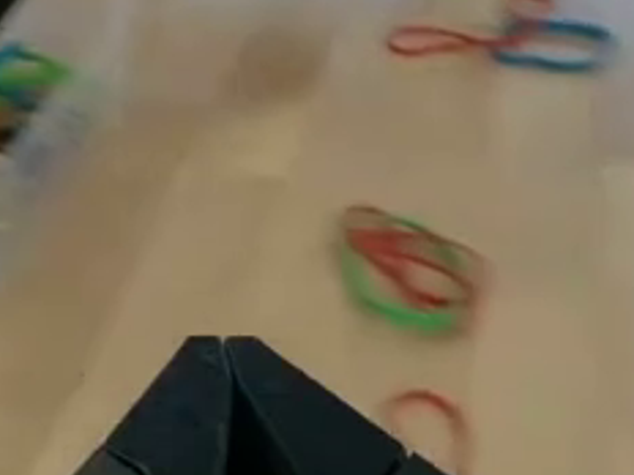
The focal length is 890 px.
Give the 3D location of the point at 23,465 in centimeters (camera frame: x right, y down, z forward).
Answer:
(-10.2, 8.0, 29.6)

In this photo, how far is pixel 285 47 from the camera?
1.702 ft

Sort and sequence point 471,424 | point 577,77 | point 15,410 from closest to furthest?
point 15,410 → point 471,424 → point 577,77

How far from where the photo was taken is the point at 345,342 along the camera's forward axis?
357 millimetres

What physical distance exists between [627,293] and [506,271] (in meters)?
0.046

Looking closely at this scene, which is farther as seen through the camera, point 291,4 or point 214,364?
point 291,4

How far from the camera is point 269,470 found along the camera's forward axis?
3.23 inches

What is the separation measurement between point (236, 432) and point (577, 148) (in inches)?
16.00

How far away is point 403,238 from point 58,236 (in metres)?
0.152

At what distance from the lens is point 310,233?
401mm

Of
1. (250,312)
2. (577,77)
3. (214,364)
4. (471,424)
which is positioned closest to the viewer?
(214,364)

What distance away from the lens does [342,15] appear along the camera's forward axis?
550 mm

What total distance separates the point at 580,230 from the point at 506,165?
0.167 feet

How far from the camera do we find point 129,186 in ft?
1.357

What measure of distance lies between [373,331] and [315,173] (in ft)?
0.332

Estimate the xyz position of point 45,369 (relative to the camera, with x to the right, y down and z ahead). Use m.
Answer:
(-0.104, 0.051, 0.328)

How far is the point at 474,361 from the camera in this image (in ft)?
1.171

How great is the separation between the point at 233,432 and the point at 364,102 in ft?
1.344

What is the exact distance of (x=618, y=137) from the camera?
47.7 centimetres

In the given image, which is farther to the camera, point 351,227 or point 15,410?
point 351,227

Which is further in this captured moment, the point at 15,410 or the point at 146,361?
the point at 146,361

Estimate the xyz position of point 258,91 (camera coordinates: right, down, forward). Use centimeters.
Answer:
(-3.3, -7.9, 48.2)

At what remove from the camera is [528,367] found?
358 mm
